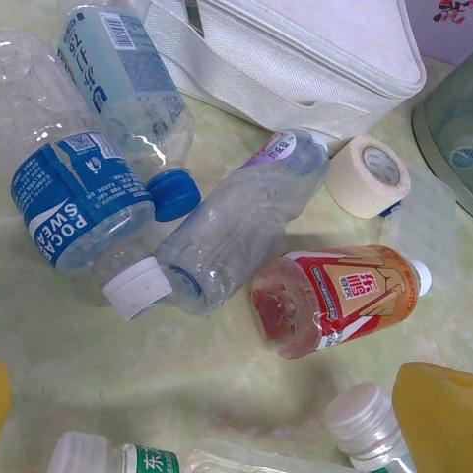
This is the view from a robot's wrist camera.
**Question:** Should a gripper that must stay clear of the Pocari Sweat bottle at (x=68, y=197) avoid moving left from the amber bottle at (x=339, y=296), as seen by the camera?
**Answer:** yes

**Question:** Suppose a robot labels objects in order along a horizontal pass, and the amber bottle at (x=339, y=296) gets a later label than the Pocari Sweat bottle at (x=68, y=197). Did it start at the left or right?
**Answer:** left

